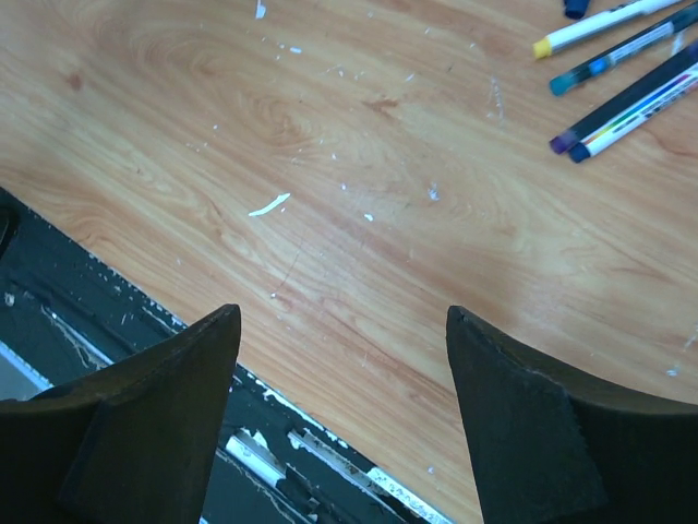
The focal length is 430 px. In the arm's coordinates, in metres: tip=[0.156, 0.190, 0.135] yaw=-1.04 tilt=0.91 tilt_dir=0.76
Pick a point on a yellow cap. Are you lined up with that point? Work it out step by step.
Yellow cap: at (541, 48)
Where the gripper would land, going straight down: (392, 291)
Gap right in the image: about 0.086 m
Gap up in the image: about 0.137 m
Image right, in the arm's axes = (cos(yaw), sin(yaw)) = (cos(-1.04), sin(-1.04)) = (0.506, -0.862)
Image up, in the arm's axes = (-sin(yaw), cos(yaw)) = (0.862, 0.506)
Move = gap right * image right + gap up * image up = 0.086 * (0.506, -0.862) + 0.137 * (0.862, 0.506) = (0.162, -0.005) m
Target = tip + move = (0.156, 0.190) + (0.162, -0.005) = (0.318, 0.185) m
Length of the move = sqrt(0.162^2 + (-0.005)^2) = 0.162 m
Lined up (within 0.02 m)? 0.162 >= 0.02, so no
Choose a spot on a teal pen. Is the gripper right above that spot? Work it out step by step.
Teal pen: at (648, 37)
Where the gripper would land, going straight down: (392, 291)
Gap right in the image: about 0.137 m
Gap up in the image: about 0.135 m
Image right, in the arm's axes = (cos(yaw), sin(yaw)) = (cos(-1.04), sin(-1.04)) = (0.506, -0.862)
Image up, in the arm's axes = (-sin(yaw), cos(yaw)) = (0.862, 0.506)
Move = gap right * image right + gap up * image up = 0.137 * (0.506, -0.862) + 0.135 * (0.862, 0.506) = (0.186, -0.050) m
Target = tip + move = (0.156, 0.190) + (0.186, -0.050) = (0.342, 0.140) m
Length of the move = sqrt(0.186^2 + (-0.050)^2) = 0.193 m
Lined up (within 0.02 m)? 0.193 >= 0.02, so no
